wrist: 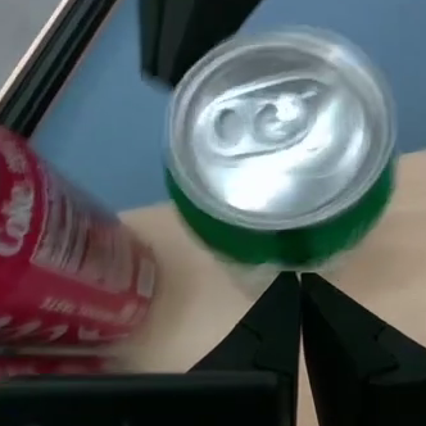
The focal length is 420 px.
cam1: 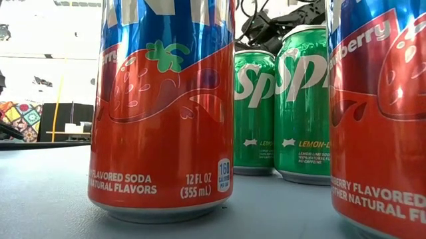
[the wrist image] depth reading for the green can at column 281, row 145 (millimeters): 95
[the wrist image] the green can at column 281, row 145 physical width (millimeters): 51
